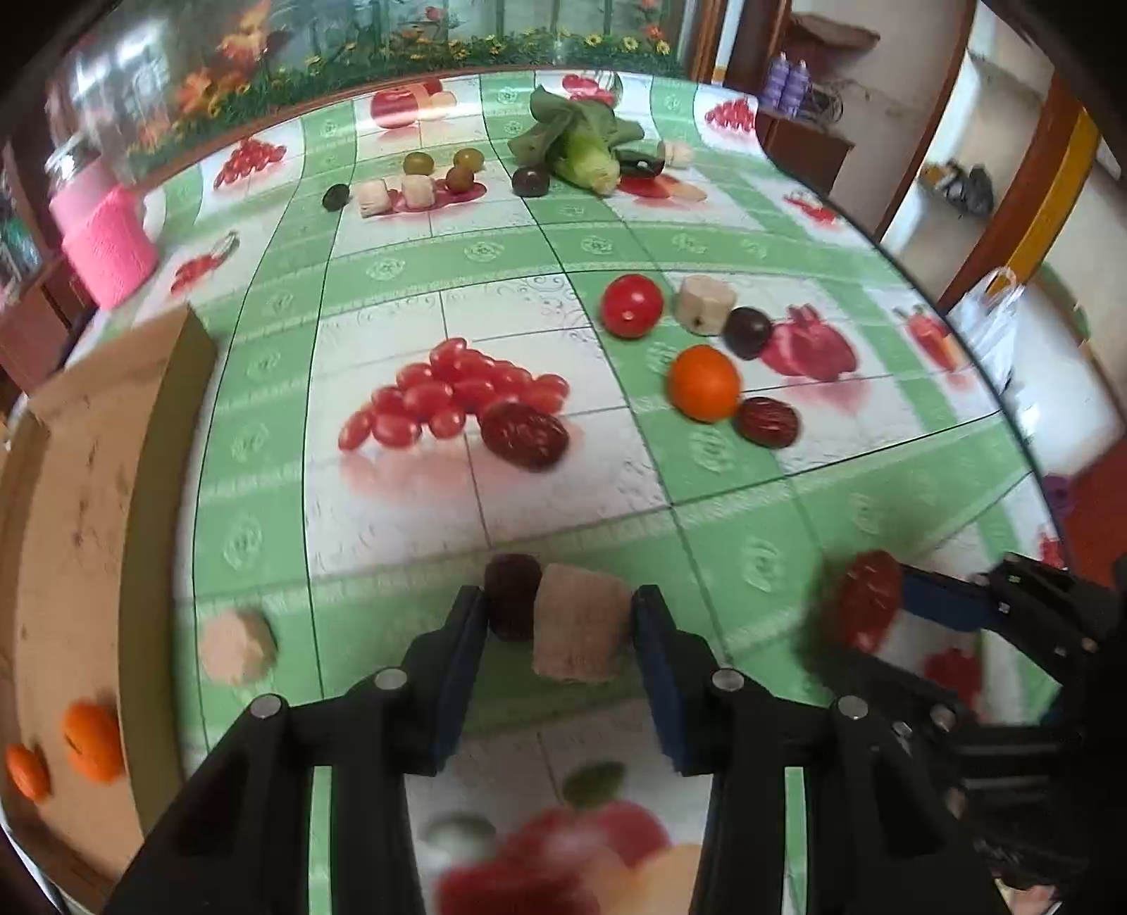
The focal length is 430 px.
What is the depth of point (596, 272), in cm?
21.9
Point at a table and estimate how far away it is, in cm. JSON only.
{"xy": [739, 564], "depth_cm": 14.8}
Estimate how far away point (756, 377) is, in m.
0.192
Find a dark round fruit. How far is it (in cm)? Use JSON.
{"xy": [513, 595], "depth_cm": 11.5}
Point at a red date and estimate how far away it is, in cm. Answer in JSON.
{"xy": [525, 434], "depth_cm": 14.7}
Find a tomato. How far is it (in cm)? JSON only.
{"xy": [632, 305], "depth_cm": 17.3}
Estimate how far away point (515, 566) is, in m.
0.121
